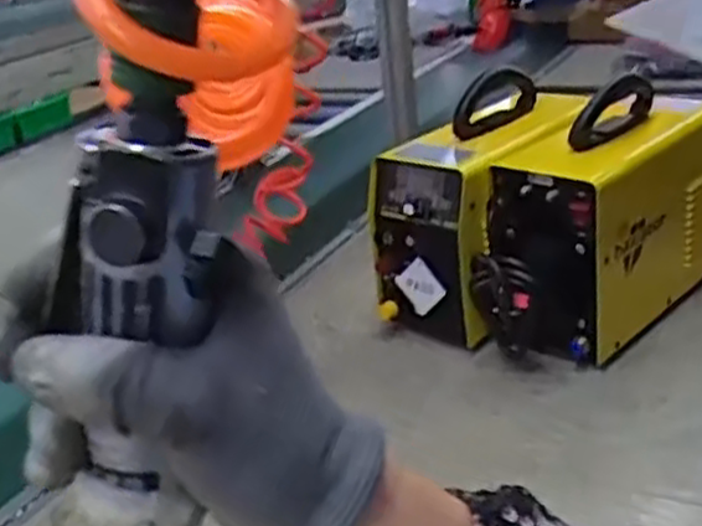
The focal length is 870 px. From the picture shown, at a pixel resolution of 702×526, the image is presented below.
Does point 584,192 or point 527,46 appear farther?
point 527,46

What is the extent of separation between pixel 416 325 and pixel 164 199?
79.7cm

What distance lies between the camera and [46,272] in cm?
25.9

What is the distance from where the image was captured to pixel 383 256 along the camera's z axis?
0.982 metres

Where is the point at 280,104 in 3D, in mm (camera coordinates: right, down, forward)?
(-23, -52, 285)

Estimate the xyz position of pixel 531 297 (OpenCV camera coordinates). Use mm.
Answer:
(181, 34, 875)

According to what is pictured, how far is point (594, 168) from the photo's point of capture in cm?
87.0

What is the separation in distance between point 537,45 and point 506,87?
1.677 meters

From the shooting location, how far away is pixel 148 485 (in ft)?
0.875

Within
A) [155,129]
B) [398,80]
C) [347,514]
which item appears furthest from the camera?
[398,80]

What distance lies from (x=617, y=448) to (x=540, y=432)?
0.236ft

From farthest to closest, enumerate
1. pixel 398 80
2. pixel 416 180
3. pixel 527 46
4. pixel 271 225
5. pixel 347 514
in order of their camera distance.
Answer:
pixel 527 46
pixel 398 80
pixel 271 225
pixel 416 180
pixel 347 514

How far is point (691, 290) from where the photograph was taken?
3.338 feet

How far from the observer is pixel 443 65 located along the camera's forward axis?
2.673 meters

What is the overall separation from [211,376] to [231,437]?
0.018 meters

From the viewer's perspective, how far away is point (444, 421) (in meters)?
0.855

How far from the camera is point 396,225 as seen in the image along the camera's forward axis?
949mm

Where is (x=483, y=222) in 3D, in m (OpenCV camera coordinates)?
(0.138, -0.042, 0.909)

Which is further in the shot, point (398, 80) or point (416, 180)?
point (398, 80)

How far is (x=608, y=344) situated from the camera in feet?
2.988

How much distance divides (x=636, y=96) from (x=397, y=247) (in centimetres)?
31.0

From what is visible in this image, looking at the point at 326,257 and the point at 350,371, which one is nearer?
the point at 350,371

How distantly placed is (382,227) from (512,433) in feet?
0.937
